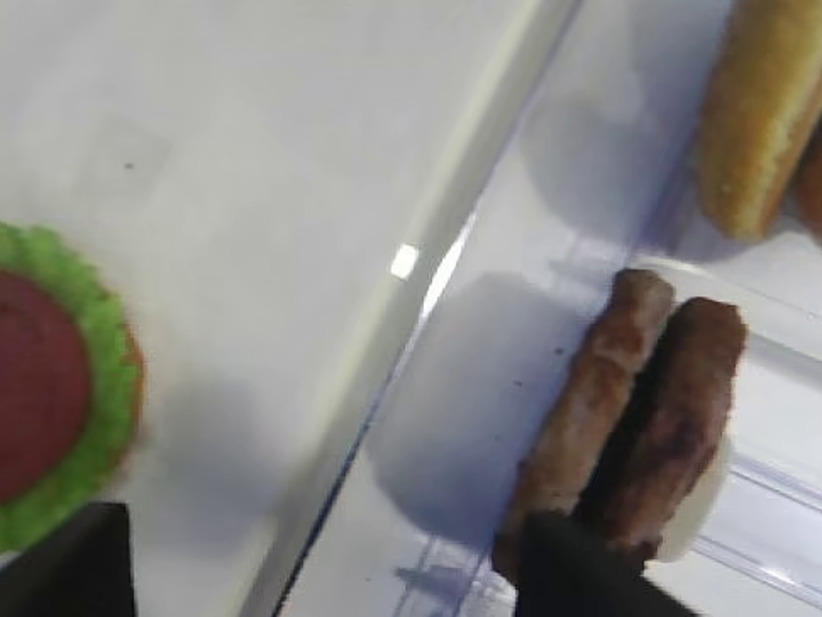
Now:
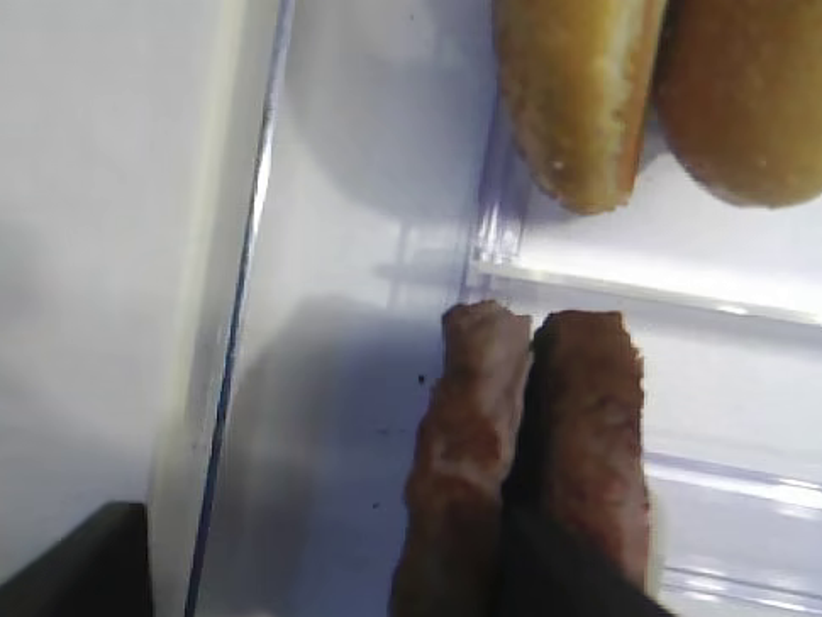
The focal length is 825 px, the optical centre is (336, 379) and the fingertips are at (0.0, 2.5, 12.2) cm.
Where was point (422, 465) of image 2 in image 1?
[588, 346]
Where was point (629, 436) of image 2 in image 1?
[729, 363]
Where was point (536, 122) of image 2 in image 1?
[717, 157]
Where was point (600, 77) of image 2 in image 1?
[772, 132]
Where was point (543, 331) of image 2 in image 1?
[681, 304]
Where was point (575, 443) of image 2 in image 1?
[692, 360]
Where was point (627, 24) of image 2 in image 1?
[798, 102]
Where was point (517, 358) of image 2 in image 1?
[665, 304]
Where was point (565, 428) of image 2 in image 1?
[687, 352]
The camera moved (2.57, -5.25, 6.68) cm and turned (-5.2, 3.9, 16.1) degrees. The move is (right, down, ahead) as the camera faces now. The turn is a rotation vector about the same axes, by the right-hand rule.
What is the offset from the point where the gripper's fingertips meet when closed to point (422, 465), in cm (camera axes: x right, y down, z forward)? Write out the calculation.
Match in image 1: (588, 346)
Lens distortion: small
With the camera's turn undone = (588, 346) rotated by (5.2, -3.9, -16.1) degrees = (502, 212)
Shift in y = 212 - 465 = -253 px
Pixels from centre = 212 - 379 = -167 px
Depth = (focal length * move down - pixels from centre * move ahead) / shift = (825 * (-5.25) - (-167) * 6.68) / (-253) = (-4331.25 - (-1115.56)) / (-253) = -3215.69 / (-253) = 12.7 cm
Right of the camera = (x - centre x) * depth / focal length = (422 - 336) * 12.7 / 825 = 1.3 cm
Down from the camera = (y - centre y) * depth / focal length = (465 - 379) * 12.7 / 825 = 1.3 cm
Offset = (right, down, depth) - fingertips = (1.3, 1.3, 12.7) - (0.0, 2.5, 12.2) = (1.3, -1.2, 0.5) cm
Between the fingers? maybe
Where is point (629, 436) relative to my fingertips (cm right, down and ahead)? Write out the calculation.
Match in image 1: (729, 363)
Lens distortion: small
With the camera's turn undone = (729, 363) rotated by (5.2, -3.9, -16.1) degrees = (637, 191)
Shift in y = 191 - 436 = -245 px
Pixels from centre = 191 - 379 = -188 px
Depth = (focal length * move down - pixels from centre * move ahead) / shift = (825 * (-5.25) - (-188) * 6.68) / (-245) = (-4331.25 - (-1255.84)) / (-245) = -3075.41 / (-245) = 12.6 cm
Right of the camera = (x - centre x) * depth / focal length = (629 - 336) * 12.6 / 825 = 4.5 cm
Down from the camera = (y - centre y) * depth / focal length = (436 - 379) * 12.6 / 825 = 0.9 cm
Offset = (right, down, depth) - fingertips = (4.5, 0.9, 12.6) - (0.0, 2.5, 12.2) = (4.5, -1.6, 0.4) cm
Between the fingers? maybe
